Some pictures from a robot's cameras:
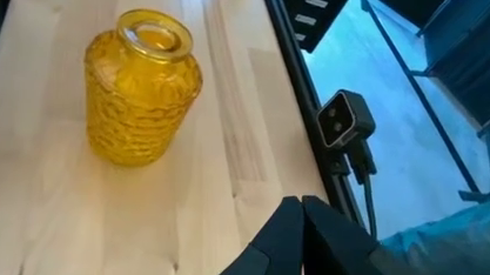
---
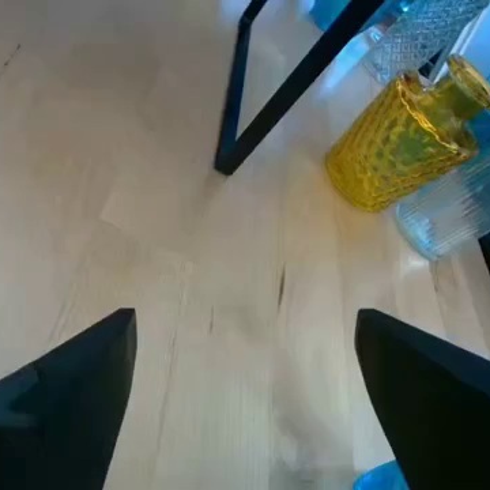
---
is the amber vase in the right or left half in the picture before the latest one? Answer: Left.
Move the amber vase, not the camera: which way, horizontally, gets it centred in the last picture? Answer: Left.
